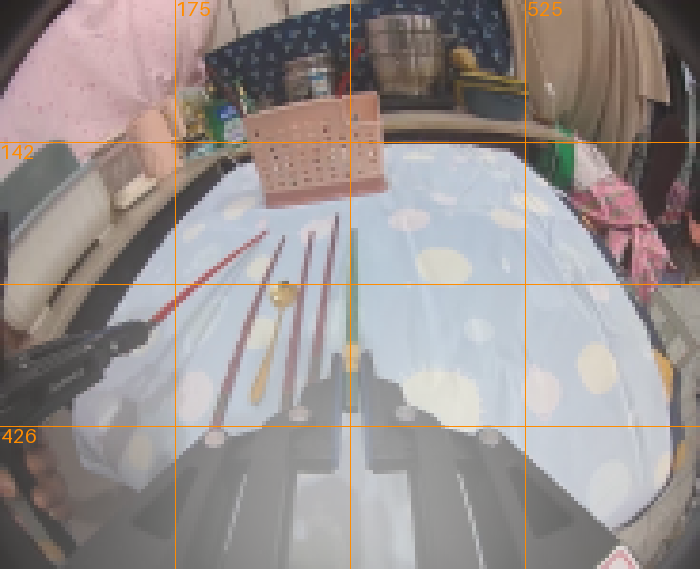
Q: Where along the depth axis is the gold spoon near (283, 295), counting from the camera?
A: Approximately 24.6 centimeters.
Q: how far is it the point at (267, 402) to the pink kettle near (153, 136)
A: Approximately 84.9 centimeters.
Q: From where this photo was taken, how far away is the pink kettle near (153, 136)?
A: Approximately 54.5 centimeters.
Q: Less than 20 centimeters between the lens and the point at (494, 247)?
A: No.
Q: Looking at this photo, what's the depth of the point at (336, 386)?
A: Approximately 9.1 centimeters.
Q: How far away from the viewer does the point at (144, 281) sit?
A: Approximately 32.0 centimeters.
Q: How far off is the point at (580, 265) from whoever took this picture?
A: Approximately 22.0 centimeters.
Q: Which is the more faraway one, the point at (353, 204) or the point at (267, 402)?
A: The point at (353, 204).
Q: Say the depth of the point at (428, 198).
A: Approximately 33.6 centimeters.
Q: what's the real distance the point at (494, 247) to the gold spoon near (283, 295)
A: Approximately 21.8 centimeters.
